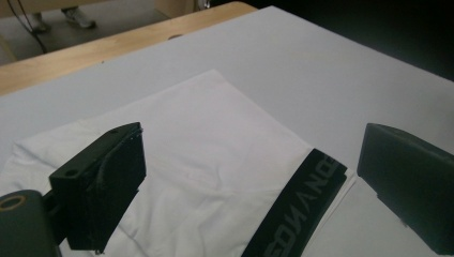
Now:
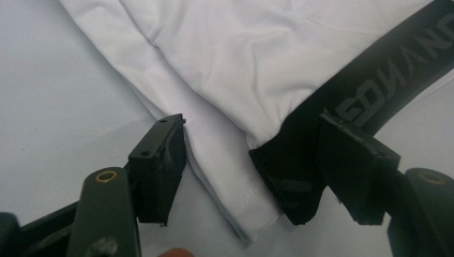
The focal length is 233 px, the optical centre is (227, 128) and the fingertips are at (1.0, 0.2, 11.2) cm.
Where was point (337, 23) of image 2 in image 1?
[253, 187]
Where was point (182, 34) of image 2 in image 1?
[152, 229]
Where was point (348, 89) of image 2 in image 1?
[268, 236]
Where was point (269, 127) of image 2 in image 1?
out of view
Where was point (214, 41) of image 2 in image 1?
[174, 228]
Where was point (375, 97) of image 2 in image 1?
[288, 237]
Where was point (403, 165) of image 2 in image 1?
out of view
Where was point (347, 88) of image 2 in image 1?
[267, 236]
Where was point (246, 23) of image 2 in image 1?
[192, 203]
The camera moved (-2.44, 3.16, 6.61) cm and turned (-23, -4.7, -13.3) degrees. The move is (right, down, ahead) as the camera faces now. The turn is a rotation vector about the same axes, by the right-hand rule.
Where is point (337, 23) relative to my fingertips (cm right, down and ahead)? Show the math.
Match in image 1: (253, 187)
Lens distortion: small
Corrected for the turn = (253, 187) rotated by (23, 4.7, 13.3) degrees = (268, 99)
Disparity in y = 99 - 23 = 76 px
Pixels from centre = 99 - 128 = -29 px
Depth = (focal length × move down - pixels from centre × move ahead) / disparity = (233 × 3.16 - (-29) × 6.61) / 76 = (736.28 - (-191.69)) / 76 = 927.97 / 76 = 12.2 cm
Right of the camera = (x - centre x) × depth / focal length = (337 - 227) × 12.2 / 233 = 5.8 cm
Down from the camera = (y - centre y) × depth / focal length = (23 - 128) × 12.2 / 233 = -5.5 cm
From the fingertips = (right, down, depth) - fingertips = (5.8, -5.5, 12.2) - (1.0, 0.2, 11.2) = (4.8, -5.7, 1.0) cm
Between the fingers? no
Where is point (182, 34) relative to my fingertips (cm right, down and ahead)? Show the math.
Match in image 1: (152, 229)
Lens distortion: small
Corrected for the turn = (152, 229) rotated by (23, 4.7, 13.3) degrees = (168, 114)
Disparity in y = 114 - 34 = 80 px
Pixels from centre = 114 - 128 = -14 px
Depth = (focal length × move down - pixels from centre × move ahead) / disparity = (233 × 3.16 - (-14) × 6.61) / 80 = (736.28 - (-92.54)) / 80 = 828.82 / 80 = 10.4 cm
Right of the camera = (x - centre x) × depth / focal length = (182 - 227) × 10.4 / 233 = -2.0 cm
Down from the camera = (y - centre y) × depth / focal length = (34 - 128) × 10.4 / 233 = -4.2 cm
From the fingertips = (right, down, depth) - fingertips = (-2.0, -4.2, 10.4) - (1.0, 0.2, 11.2) = (-3.0, -4.4, -0.8) cm
Between the fingers? no
